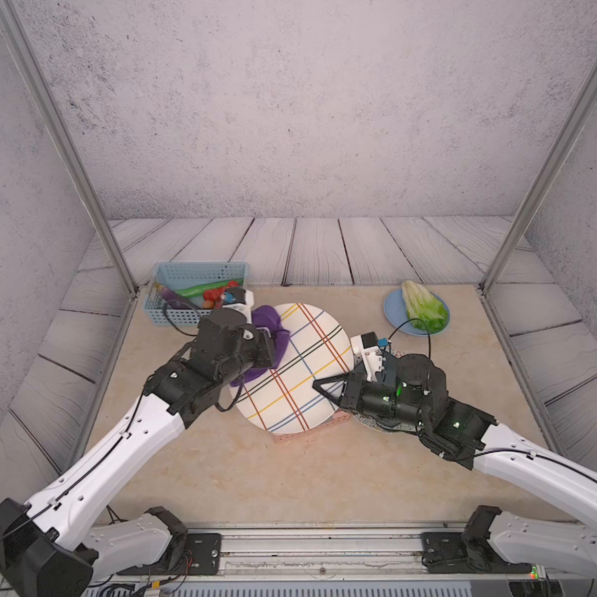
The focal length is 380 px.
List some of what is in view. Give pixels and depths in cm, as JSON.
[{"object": "purple eggplant", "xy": [174, 300], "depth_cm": 117.3}]
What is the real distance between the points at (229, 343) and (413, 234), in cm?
79.2
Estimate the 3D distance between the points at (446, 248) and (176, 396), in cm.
97.3
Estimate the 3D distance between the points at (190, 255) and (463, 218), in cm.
82.7
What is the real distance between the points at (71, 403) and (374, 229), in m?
0.943
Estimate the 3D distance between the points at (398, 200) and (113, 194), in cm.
78.0
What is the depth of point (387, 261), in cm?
120.0
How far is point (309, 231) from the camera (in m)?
1.115
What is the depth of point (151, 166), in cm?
96.7
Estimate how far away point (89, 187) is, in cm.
98.4
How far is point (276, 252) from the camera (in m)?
1.167
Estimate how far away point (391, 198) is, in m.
1.034
